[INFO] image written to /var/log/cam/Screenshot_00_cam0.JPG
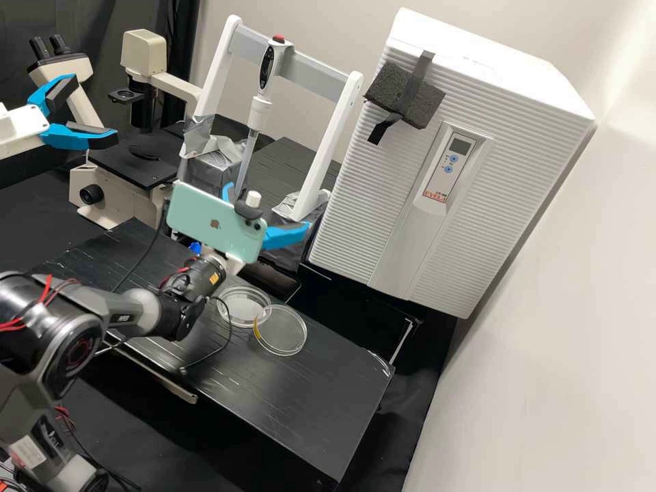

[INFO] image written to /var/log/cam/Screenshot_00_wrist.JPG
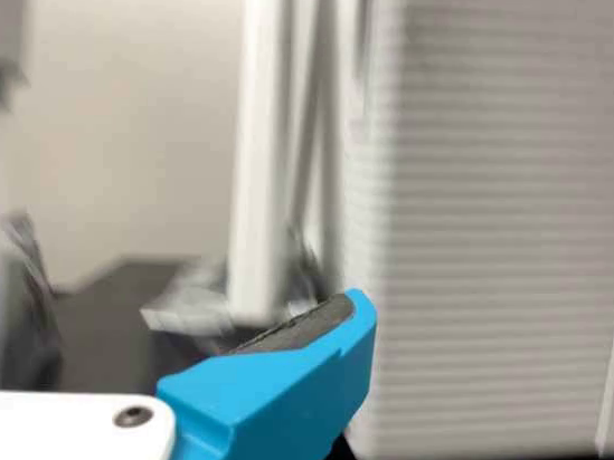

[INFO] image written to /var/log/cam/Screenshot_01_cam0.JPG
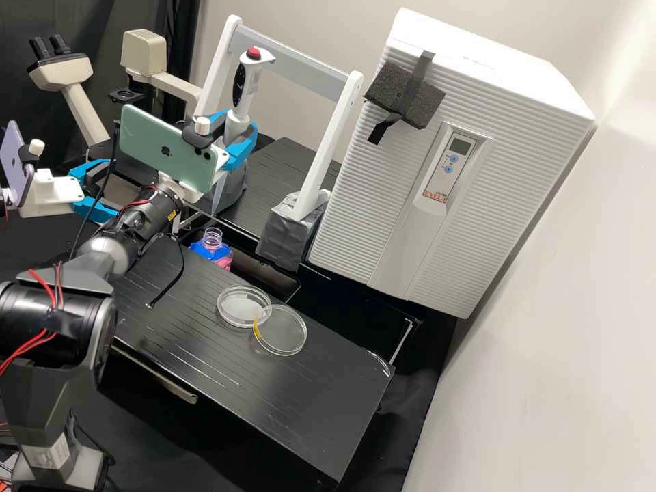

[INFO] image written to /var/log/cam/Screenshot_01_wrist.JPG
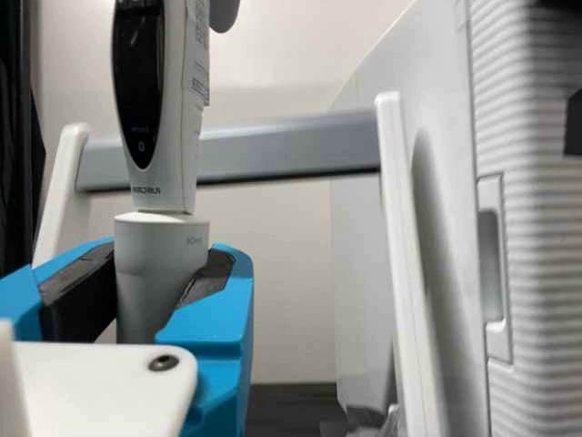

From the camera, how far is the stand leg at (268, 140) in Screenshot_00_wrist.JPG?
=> 22.9 centimetres
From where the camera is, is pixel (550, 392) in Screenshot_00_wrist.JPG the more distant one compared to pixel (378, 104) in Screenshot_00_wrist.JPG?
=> yes
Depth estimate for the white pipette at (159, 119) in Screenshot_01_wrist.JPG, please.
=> 10.9 centimetres
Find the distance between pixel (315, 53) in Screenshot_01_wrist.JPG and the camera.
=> 95.6 centimetres
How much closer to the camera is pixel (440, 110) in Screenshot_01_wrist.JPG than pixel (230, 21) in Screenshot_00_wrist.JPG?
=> 48.3 centimetres
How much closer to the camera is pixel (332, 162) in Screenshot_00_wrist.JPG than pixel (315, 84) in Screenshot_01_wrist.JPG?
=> 68.6 centimetres
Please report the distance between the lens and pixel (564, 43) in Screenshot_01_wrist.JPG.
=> 22.2 centimetres
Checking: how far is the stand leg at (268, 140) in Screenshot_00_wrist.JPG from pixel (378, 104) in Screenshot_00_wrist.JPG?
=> 5.3 centimetres
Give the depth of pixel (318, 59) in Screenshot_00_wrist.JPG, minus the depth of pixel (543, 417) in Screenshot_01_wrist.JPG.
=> 6.6 centimetres
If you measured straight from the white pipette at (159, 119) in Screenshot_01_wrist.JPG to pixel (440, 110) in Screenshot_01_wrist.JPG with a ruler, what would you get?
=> 24.2 centimetres
